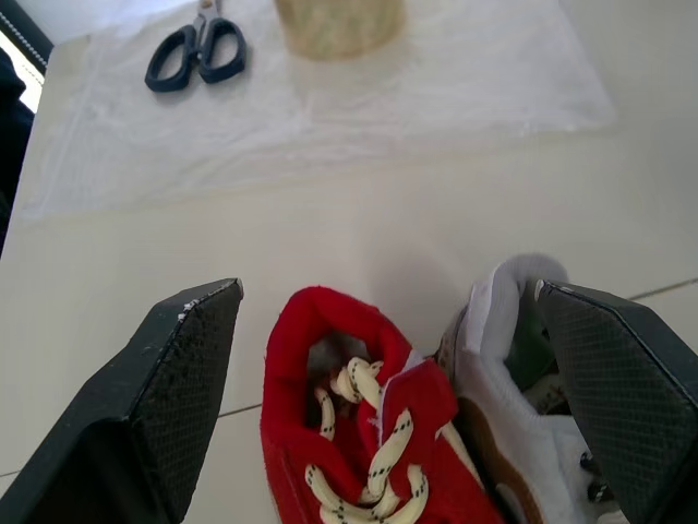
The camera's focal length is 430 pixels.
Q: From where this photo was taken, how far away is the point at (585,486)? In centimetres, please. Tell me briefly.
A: The range from the camera to the point at (585,486) is 11.8 cm.
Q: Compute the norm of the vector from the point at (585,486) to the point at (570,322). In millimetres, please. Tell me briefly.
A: The straight-line distance between the point at (585,486) and the point at (570,322) is 62 mm.
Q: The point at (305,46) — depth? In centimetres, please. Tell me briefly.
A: The estimated depth of the point at (305,46) from the camera is 31.9 cm.
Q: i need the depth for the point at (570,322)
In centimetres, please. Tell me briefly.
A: The camera sees the point at (570,322) at a depth of 8.7 cm.
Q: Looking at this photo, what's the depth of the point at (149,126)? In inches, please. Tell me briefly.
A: The range from the camera to the point at (149,126) is 11.7 in.
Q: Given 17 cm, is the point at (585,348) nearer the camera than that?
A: yes
